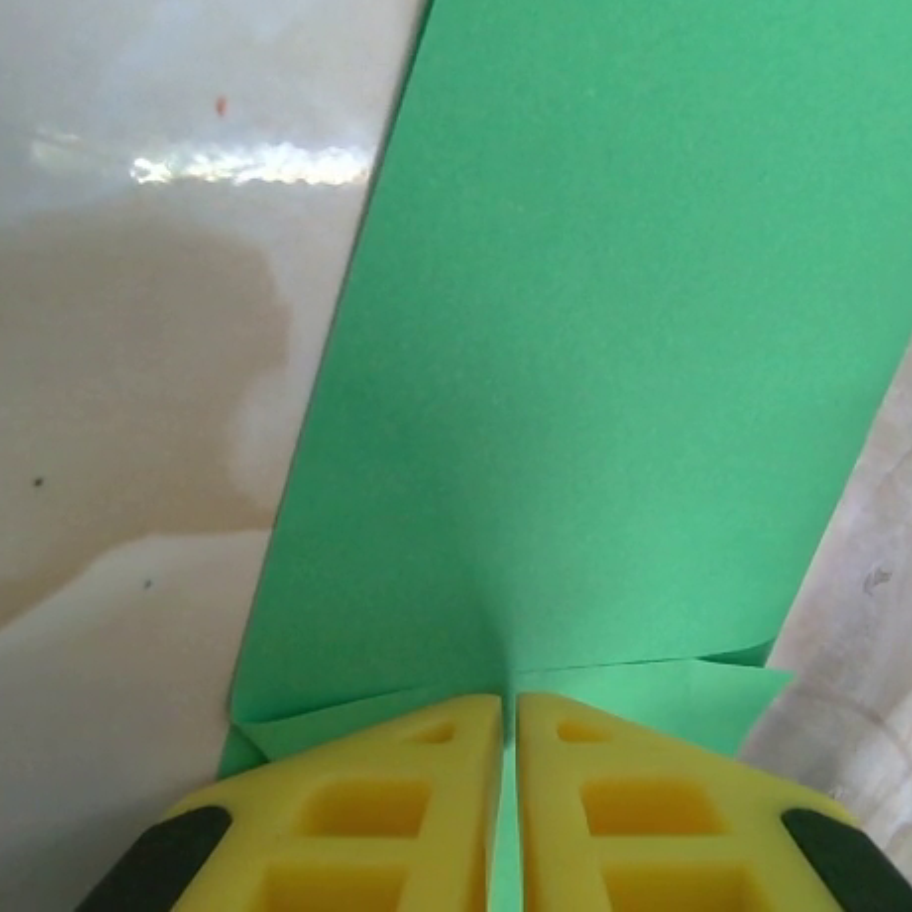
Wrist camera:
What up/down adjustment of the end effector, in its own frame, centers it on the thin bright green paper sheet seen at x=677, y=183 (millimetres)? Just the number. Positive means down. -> -60
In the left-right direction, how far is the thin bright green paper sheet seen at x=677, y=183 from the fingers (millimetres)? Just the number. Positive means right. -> 18
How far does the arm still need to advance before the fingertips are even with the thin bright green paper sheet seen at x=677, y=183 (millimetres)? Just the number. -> 17
